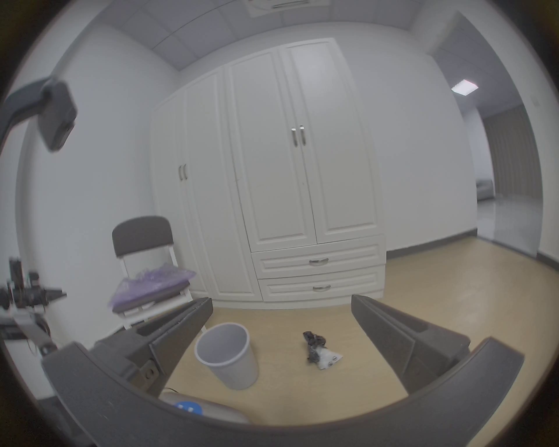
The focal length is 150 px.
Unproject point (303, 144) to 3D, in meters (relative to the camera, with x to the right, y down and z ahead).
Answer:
(0.127, -0.423, 0.749)

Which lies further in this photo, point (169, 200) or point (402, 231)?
point (402, 231)

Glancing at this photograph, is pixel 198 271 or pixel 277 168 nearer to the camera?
pixel 277 168

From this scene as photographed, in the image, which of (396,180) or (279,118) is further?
(396,180)

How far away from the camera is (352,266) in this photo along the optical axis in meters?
0.805

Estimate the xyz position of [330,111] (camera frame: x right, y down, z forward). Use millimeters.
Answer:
(281, -610, 684)

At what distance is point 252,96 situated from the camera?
74.2 cm

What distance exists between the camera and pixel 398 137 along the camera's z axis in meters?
1.080

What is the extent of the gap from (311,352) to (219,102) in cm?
145.9

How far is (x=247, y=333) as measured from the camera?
1.675 feet

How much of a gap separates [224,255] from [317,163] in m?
0.800

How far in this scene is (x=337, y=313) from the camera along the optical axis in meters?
0.809

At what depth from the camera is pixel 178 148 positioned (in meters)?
0.891

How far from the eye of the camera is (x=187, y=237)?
995mm

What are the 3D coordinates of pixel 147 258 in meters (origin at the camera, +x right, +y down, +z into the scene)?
(-1.165, 0.303, 1.044)

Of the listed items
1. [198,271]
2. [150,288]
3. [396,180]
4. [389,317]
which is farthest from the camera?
[396,180]

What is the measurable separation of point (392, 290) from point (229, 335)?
1056 mm

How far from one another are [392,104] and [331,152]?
1192 millimetres

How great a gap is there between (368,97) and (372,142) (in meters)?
0.916

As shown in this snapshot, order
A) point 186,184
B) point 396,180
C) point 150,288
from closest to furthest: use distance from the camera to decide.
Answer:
point 150,288
point 186,184
point 396,180

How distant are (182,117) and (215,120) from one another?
33.2cm

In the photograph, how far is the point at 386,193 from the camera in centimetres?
121.0

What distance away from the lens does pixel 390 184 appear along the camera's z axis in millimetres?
1186
